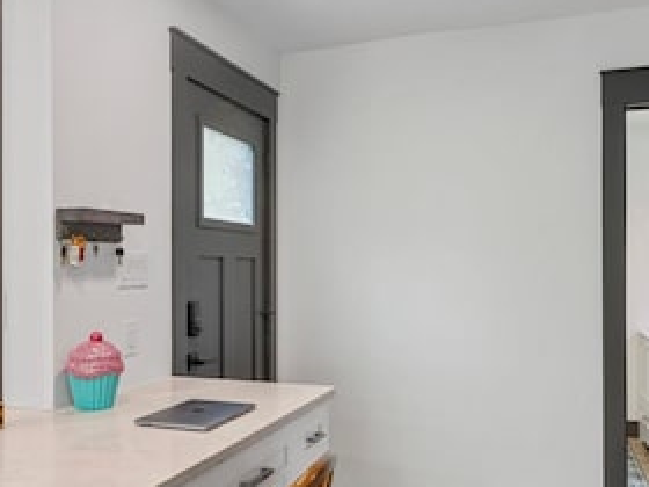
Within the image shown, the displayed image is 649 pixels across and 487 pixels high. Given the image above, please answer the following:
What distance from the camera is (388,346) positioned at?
347 cm

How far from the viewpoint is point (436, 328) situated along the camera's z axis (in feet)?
11.1

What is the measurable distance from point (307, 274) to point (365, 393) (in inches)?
26.6

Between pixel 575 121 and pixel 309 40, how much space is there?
134 centimetres

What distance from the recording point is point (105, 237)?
2.08 meters

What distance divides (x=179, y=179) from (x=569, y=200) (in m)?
1.74

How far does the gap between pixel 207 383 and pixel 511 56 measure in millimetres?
2068

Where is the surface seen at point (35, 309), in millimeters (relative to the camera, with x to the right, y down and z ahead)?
(-838, 192, 1963)

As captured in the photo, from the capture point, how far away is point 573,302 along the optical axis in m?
3.16

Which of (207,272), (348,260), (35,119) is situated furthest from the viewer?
(348,260)

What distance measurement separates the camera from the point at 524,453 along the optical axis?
3.21 m

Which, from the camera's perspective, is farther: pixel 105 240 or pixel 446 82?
pixel 446 82

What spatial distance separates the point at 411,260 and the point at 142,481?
2299 millimetres

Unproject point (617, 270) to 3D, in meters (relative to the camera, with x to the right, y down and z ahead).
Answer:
(1.28, 0.12, 3.08)

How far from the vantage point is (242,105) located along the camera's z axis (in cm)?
324

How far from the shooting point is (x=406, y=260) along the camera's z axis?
3.44 metres

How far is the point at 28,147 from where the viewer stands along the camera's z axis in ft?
6.49

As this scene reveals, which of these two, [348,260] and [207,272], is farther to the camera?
[348,260]

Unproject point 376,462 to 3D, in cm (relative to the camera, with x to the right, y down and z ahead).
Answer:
(26, 110, 345)

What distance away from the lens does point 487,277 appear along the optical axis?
10.8 ft

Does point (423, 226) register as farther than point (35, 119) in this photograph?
Yes

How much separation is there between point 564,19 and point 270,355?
212 centimetres

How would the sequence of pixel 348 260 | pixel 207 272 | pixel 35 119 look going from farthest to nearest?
pixel 348 260
pixel 207 272
pixel 35 119
